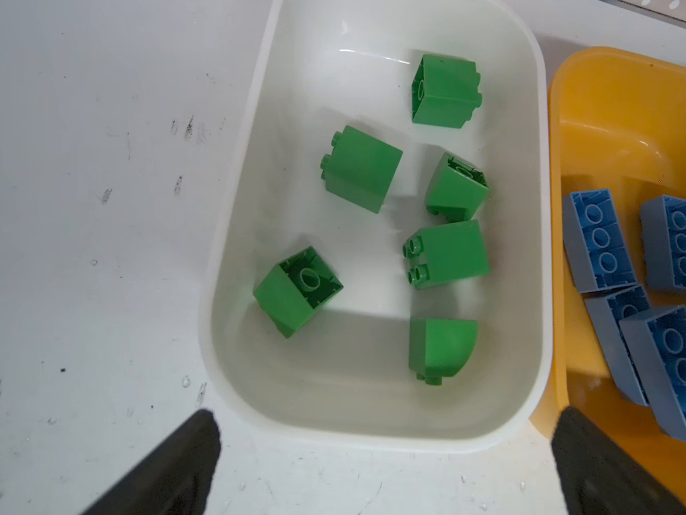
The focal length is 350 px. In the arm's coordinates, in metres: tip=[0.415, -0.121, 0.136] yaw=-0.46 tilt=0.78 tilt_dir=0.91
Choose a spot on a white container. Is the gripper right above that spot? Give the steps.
White container: at (265, 54)
Going straight down, the gripper lands at: (340, 378)
Error right in the picture ≈ -0.049 m
Error up in the picture ≈ 0.152 m
Picture right, in the arm's axes = (cos(yaw), sin(yaw)) = (cos(-0.46), sin(-0.46)) = (0.896, -0.444)
Picture up, in the arm's axes = (-sin(yaw), cos(yaw)) = (0.444, 0.896)
Move = error right * picture right + error up * picture up = -0.049 * (0.896, -0.444) + 0.152 * (0.444, 0.896) = (0.024, 0.158) m
New position = tip + move = (0.415, -0.121) + (0.024, 0.158) = (0.439, 0.037) m
Length of the move = sqrt(0.024^2 + 0.158^2) = 0.160 m
Lined up (within 0.02 m)? 0.160 >= 0.02, so no
